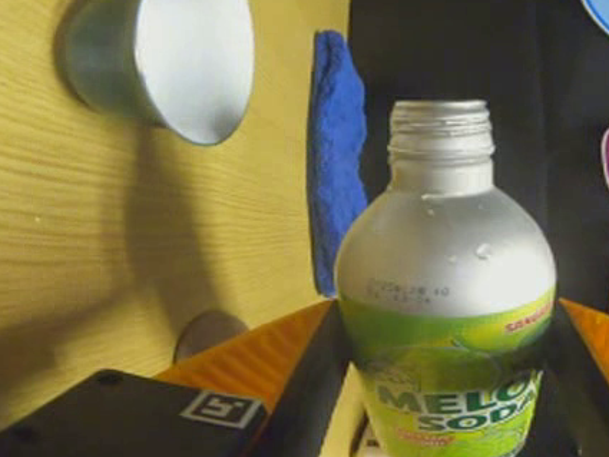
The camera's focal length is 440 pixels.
| point <228, 431>-the coaster at pixel <209, 333> closer to camera | point <228, 431> |
| depth offset point <367, 0> relative to point <267, 199> (meters) | 0.266 |
| point <217, 164> to the coaster at pixel <209, 333> straight line (meters) | 0.101 |
